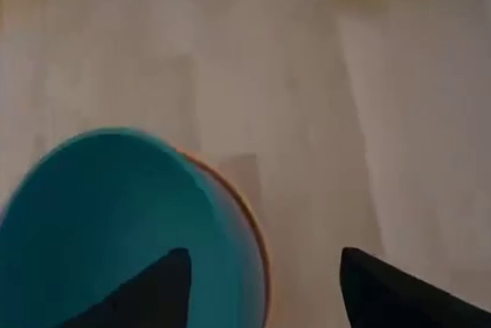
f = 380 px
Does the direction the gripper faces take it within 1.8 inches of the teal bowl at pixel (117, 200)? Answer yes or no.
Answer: no
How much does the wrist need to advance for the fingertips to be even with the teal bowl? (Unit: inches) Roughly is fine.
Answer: around 4 inches
